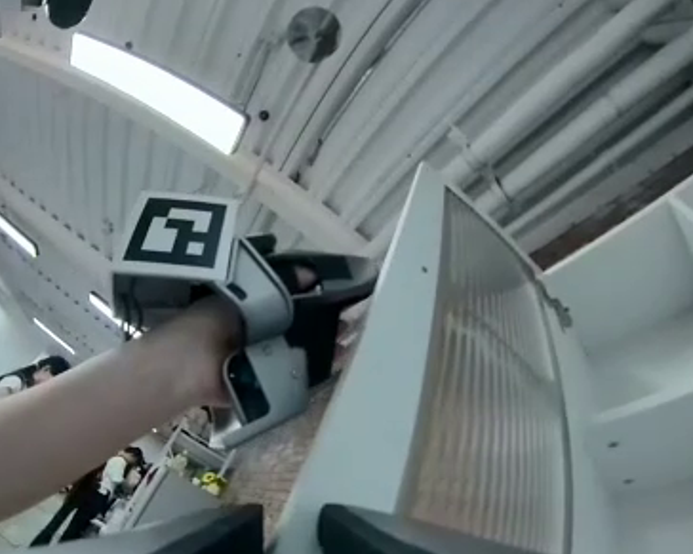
> How far does the spot at 84,240 lie from the point of view of this shot (m)? No need to be exact.
2.6m
> how far away is the spot at 383,254 from the camera in this shot
Answer in m. No need to be exact.
1.3m
> Compare the depth of the spot at 198,505 and the spot at 130,198; which is closer to the camera?
The spot at 198,505
